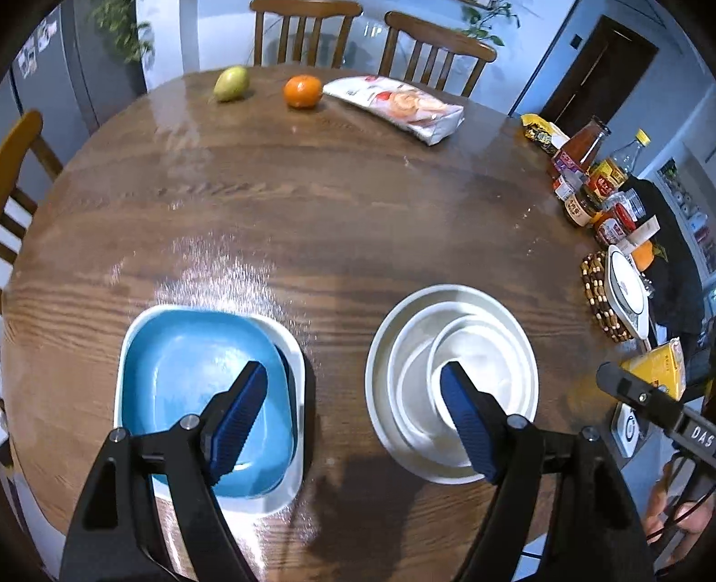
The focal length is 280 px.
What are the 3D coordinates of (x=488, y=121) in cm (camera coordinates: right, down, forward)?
(29.5, -38.5, 49.6)

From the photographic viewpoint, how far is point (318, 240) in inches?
10.30

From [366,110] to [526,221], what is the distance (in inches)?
12.19

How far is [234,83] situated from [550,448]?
0.523 m

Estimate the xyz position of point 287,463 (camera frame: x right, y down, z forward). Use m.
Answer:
(-0.044, 0.109, 0.147)

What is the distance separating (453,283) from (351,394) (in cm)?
15.1

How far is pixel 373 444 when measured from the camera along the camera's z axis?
0.193m

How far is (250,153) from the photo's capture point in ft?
0.979

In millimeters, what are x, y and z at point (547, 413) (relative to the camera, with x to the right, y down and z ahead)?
(207, 134, 230)

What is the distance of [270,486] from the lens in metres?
0.138

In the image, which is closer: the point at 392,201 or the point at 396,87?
the point at 392,201

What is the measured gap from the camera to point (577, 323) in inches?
11.60

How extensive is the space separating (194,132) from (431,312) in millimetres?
396

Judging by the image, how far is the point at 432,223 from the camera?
0.993 feet

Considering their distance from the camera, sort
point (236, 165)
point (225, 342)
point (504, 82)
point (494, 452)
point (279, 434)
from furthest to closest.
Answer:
1. point (504, 82)
2. point (236, 165)
3. point (225, 342)
4. point (279, 434)
5. point (494, 452)

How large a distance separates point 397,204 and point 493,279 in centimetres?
13.8

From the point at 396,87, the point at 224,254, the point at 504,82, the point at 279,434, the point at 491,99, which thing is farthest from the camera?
the point at 491,99

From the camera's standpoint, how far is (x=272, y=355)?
173mm

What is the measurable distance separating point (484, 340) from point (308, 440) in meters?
0.152

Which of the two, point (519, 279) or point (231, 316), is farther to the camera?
point (519, 279)

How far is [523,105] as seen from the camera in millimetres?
2355

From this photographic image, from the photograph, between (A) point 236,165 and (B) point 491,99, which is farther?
(B) point 491,99

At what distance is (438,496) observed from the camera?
0.591ft
